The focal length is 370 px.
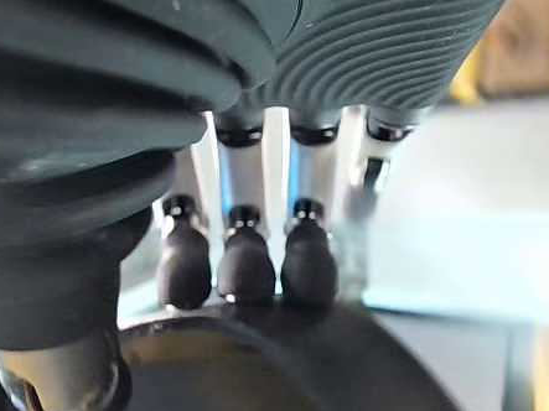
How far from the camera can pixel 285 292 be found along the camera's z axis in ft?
0.401

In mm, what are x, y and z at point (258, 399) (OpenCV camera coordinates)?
(-4, 48, 88)

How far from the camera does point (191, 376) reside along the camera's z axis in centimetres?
9.2

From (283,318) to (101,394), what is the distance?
52 millimetres

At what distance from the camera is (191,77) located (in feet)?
0.173

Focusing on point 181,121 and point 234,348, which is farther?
point 234,348

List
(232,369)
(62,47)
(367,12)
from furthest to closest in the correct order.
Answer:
(232,369) → (367,12) → (62,47)

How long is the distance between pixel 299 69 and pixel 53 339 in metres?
0.068

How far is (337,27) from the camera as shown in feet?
0.224

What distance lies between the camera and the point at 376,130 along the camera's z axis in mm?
125

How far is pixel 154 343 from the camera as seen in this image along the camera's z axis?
0.328ft

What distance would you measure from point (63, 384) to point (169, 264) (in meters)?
0.064

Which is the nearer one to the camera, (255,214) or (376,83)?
(376,83)

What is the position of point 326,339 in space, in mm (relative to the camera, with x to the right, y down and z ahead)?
(14, 37, 100)

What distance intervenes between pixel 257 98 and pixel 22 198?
0.064 metres

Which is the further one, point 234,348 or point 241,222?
point 241,222

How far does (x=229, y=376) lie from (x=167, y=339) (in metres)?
0.021

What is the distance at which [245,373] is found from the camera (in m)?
0.093

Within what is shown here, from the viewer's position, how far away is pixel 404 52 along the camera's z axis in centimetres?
7.8

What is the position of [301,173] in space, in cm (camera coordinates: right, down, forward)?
(0.9, -1.0, 13.3)

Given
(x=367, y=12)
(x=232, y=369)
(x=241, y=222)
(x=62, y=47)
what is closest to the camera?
(x=62, y=47)

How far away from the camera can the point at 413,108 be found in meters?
0.107

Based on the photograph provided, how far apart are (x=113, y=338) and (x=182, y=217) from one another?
0.077 m
